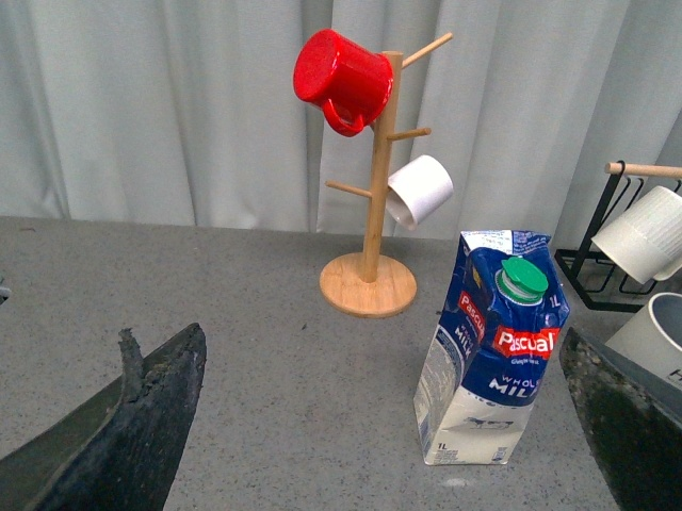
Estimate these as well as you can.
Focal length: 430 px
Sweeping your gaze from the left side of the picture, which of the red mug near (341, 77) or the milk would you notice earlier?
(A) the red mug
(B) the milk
(A)
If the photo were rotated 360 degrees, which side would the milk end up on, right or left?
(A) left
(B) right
(B)
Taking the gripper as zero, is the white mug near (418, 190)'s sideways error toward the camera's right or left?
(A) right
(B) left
(A)
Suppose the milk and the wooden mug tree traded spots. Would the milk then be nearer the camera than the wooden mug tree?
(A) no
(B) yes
(A)
